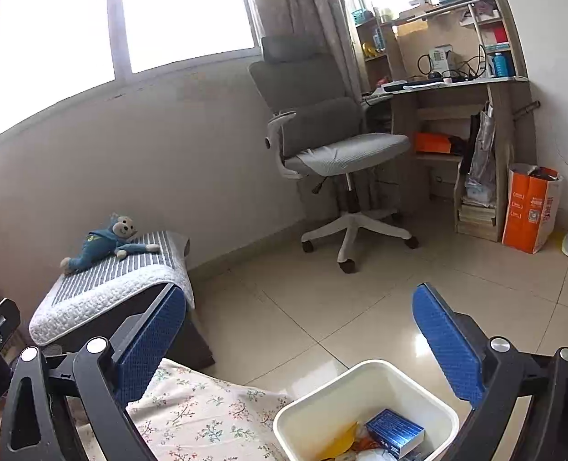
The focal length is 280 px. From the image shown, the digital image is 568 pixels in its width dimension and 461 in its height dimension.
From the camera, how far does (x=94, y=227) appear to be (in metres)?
1.10

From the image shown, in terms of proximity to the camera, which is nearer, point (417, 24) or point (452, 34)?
point (452, 34)

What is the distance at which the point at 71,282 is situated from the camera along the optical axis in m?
0.77

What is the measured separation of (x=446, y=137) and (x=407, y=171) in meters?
0.30

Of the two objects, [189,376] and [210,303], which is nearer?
[189,376]

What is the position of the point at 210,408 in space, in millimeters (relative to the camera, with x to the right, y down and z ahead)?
(-133, 316, 411)

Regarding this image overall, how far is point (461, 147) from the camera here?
47.25 inches

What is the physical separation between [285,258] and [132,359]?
1.37 meters

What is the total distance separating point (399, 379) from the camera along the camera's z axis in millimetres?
376

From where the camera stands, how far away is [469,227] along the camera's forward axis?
109.1 centimetres

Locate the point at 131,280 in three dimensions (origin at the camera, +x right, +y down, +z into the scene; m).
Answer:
(-0.422, 0.145, 0.689)

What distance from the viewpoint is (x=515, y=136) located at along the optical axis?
91.7cm

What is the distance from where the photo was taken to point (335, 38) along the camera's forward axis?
4.012ft

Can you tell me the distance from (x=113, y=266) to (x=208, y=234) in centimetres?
61.4

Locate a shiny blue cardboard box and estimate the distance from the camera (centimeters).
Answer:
[393, 431], 38.0 centimeters

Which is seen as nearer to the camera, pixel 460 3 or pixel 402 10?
pixel 460 3

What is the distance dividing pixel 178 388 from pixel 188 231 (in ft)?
3.11

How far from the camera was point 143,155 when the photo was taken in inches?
45.39
